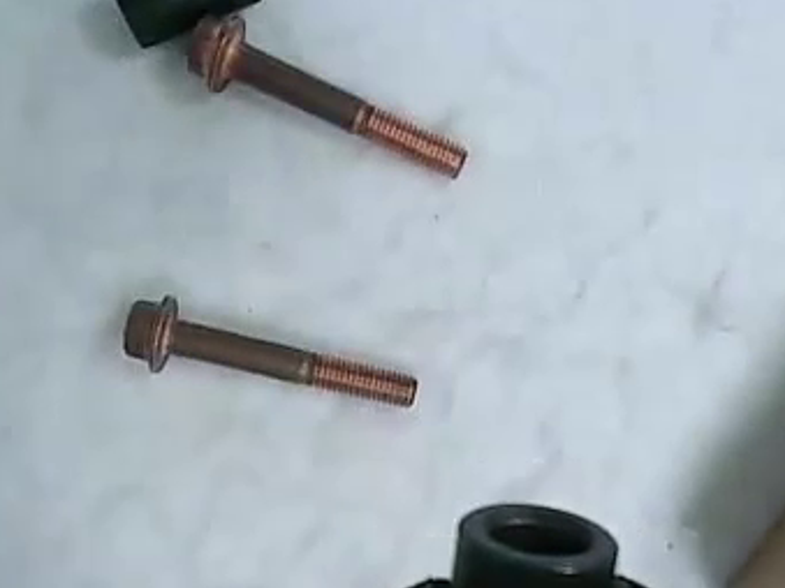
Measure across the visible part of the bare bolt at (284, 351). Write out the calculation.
True size ≈ 6.1 cm
Edges: (124, 328), (373, 364)
Size in the image = √((373 − 124)² + (364 − 328)²) = 252 px
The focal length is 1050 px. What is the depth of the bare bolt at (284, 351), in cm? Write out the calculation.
Depth = focal length × true size / size in the image = 1050 × 6.1 / 252 = 25.4 cm
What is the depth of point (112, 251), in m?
0.272
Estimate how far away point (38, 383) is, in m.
0.269
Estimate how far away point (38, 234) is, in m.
0.270
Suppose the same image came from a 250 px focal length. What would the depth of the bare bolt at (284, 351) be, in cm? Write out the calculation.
Depth = focal length × true size / size in the image = 250 × 6.1 / 252 = 6.1 cm
